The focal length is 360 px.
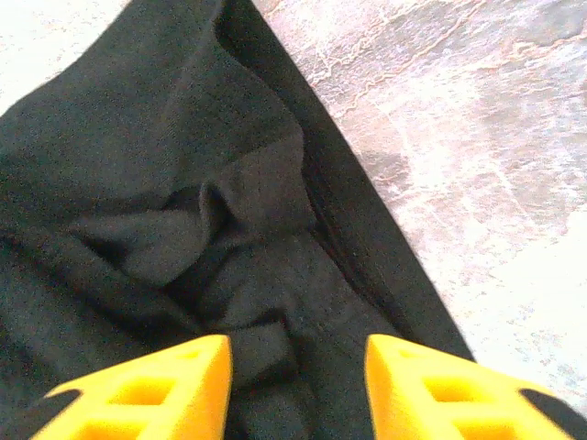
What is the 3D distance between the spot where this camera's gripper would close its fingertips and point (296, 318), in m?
0.04

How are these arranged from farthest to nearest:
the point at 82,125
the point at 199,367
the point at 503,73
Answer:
the point at 82,125, the point at 503,73, the point at 199,367

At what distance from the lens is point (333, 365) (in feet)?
0.46

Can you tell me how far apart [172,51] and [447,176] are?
0.12 metres

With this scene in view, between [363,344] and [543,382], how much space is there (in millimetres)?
69

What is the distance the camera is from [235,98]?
0.444ft

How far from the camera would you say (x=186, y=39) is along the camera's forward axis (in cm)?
14.2

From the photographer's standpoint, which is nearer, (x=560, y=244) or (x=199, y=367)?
(x=199, y=367)

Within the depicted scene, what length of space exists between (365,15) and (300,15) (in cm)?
2.5

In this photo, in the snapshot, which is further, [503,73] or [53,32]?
[53,32]

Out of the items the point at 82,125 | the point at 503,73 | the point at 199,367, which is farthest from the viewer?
the point at 82,125

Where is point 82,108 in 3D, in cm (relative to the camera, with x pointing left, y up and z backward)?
(9.0, 4.5, -14.9)

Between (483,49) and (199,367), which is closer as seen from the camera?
(199,367)

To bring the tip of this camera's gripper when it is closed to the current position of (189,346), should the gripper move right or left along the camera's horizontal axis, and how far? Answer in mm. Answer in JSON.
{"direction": "left", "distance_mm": 25}

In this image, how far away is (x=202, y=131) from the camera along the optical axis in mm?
139

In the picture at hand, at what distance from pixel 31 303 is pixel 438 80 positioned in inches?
6.37

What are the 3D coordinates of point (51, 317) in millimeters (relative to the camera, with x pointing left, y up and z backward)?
(81, -33, -117)

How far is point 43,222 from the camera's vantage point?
14.6 cm

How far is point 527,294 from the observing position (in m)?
0.13

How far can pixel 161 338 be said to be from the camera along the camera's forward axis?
0.14 metres

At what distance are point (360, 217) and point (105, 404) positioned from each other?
4.04 inches

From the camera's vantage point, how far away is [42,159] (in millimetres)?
150

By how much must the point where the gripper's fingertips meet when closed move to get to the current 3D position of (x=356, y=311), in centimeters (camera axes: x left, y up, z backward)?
(-2.2, 0.0, -4.2)

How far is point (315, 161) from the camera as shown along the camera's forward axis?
14.1 cm

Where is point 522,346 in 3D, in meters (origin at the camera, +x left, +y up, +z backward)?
(-0.085, -0.049, -0.134)

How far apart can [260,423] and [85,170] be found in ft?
0.40

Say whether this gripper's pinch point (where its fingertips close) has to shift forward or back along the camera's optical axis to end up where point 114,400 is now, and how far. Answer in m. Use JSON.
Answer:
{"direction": "back", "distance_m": 0.028}
